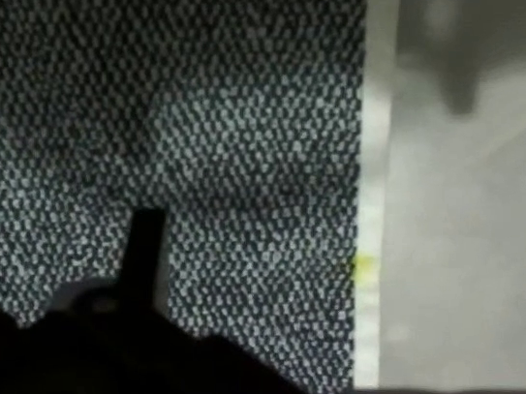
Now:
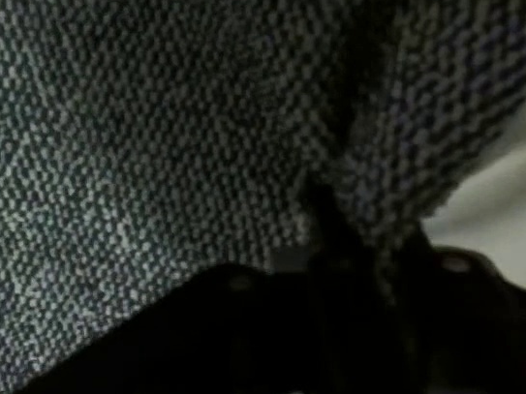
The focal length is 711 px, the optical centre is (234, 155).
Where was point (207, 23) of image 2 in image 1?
moved
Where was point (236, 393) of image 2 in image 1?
on the gripper
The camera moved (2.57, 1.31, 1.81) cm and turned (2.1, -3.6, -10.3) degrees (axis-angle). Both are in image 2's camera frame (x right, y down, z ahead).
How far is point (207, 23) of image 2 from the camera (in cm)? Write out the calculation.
Same point in image 1: it moved, so can't triangulate
Estimated depth ~ 17.0 cm
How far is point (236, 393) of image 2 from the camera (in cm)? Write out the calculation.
Same point in image 1: it moves with the camera, so can't triangulate
Estimated depth ~ 12.3 cm
